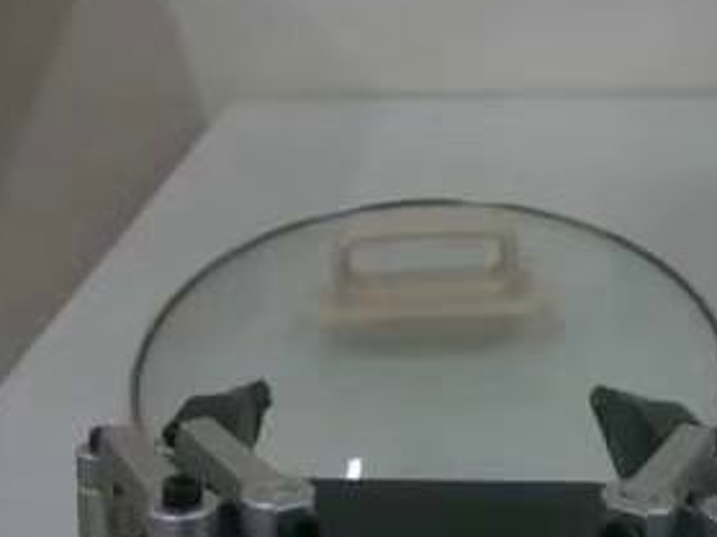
The camera sees the point at column 289, row 263 at a depth of 49.7 cm.
The segment joining the point at column 672, row 278 and the point at column 620, row 11 has a length of 28.5 cm.
The estimated depth of the point at column 620, row 11 from the camera is 64.2 cm.
The 3D distance between the point at column 630, row 258 and the point at column 289, row 263 comes to 19.6 cm.
From where the picture was taken, the point at column 630, row 258 is about 47.1 cm away.
In the real scene, the point at column 371, row 199 and the point at column 196, row 307 are separated by 14.8 cm, point to point.
The camera is separated from the point at column 371, row 199 by 56.0 cm.
The point at column 19, row 515 appears at a camera distance of 35.7 cm.
